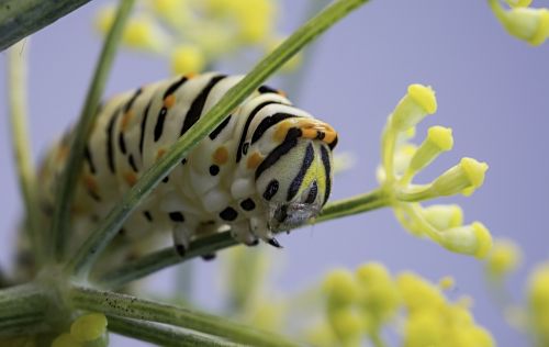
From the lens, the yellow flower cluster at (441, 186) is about 10.7 cm away.
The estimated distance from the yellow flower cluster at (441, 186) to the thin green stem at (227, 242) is 1.5 cm.
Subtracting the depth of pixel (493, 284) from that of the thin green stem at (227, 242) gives -4.5 cm.
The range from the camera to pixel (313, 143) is 10.4 cm.
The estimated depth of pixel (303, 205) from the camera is 10.3 cm.
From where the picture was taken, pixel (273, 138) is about 10.5 cm away.
